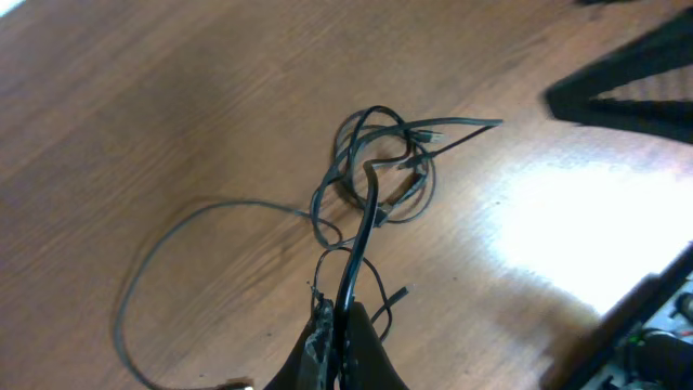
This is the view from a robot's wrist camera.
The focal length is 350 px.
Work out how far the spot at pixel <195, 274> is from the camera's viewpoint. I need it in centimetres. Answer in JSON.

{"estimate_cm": 38.9}

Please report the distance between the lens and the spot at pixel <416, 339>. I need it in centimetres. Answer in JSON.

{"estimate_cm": 40.4}

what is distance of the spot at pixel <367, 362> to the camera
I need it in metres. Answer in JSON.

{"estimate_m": 0.063}

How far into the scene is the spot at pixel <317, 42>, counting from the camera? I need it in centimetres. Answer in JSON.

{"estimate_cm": 41.3}

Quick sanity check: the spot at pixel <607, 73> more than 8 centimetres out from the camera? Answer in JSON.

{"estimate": true}

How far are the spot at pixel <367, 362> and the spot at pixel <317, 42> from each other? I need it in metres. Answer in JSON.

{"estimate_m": 0.410}

